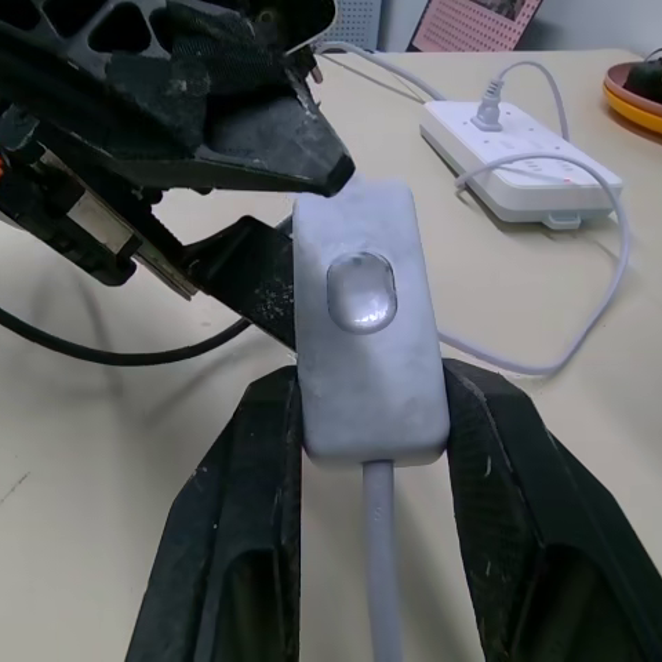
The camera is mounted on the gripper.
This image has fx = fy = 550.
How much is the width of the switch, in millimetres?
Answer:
12 mm
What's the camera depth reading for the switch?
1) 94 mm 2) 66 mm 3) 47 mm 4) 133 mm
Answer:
1
